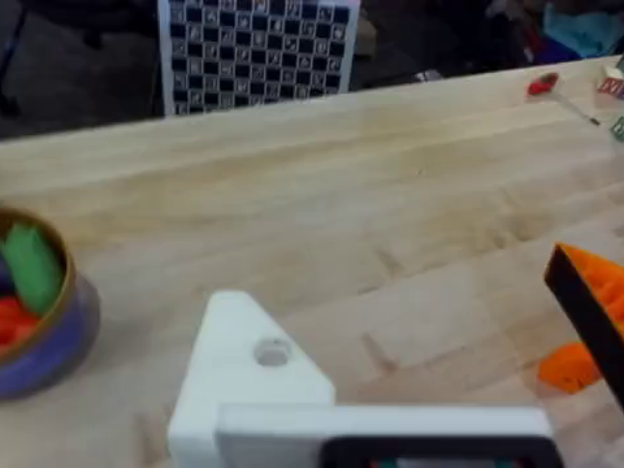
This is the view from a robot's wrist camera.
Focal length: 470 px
Need to know if the spot at (278, 59) is further from the camera than the spot at (255, 245). Answer yes or no.
Answer: Yes.
So is the spot at (213, 161) further from the camera than 150 centimeters, would you say? Answer yes or no.
Answer: No.
What is the Euclidean distance between the spot at (18, 86) and the spot at (508, 237), in centimeters? Roughly is fine. Reply in plain English.
Answer: ~199 centimeters
How far into the scene is the spot at (7, 216), counting from the camera, in centimeters? Roughly is fine. Reply in plain English.
Answer: 41 centimeters from the camera.
depth of the spot at (18, 86)
Answer in centimeters. Roughly is fine. Reply in plain English.
Answer: The depth is 190 centimeters.
